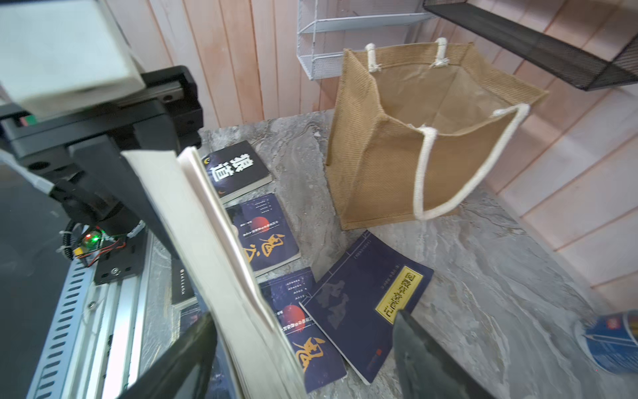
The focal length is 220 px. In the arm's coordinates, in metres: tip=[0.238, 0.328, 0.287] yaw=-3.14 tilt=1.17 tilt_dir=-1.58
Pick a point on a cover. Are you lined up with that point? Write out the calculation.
Cover: at (258, 218)
Going straight down, the gripper lands at: (301, 377)
Gap right in the image ≈ -0.092 m
Gap up in the image ≈ 0.231 m
Image right, in the arm's axes = (cos(yaw), sin(yaw)) = (cos(-3.14), sin(-3.14)) = (-1.000, -0.002)
Image up, in the arm's axes = (-sin(yaw), cos(yaw)) = (0.002, -1.000)
Move = gap right · image right + gap up · image up = -0.092 · (-1.000, -0.002) + 0.231 · (0.002, -1.000) = (0.092, -0.231) m
New position = tip + move = (0.238, 0.328) + (0.092, -0.231) = (0.330, 0.097) m
Distance to move = √(0.092² + (-0.231)²) = 0.249 m
Lined up (within 0.02 m)? 0.249 ≥ 0.02, so no
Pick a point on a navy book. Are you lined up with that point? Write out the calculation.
Navy book: at (375, 283)
Going straight down, the gripper lands at: (301, 377)
Gap right in the image ≈ 0.117 m
Gap up in the image ≈ 0.114 m
Image right, in the arm's axes = (cos(yaw), sin(yaw)) = (cos(-3.14), sin(-3.14)) = (-1.000, -0.002)
Image up, in the arm's axes = (-sin(yaw), cos(yaw)) = (0.002, -1.000)
Move = gap right · image right + gap up · image up = 0.117 · (-1.000, -0.002) + 0.114 · (0.002, -1.000) = (-0.117, -0.114) m
New position = tip + move = (0.238, 0.328) + (-0.117, -0.114) = (0.121, 0.214) m
Distance to move = √((-0.117)² + (-0.114)²) = 0.163 m
Lined up (within 0.02 m)? 0.163 ≥ 0.02, so no
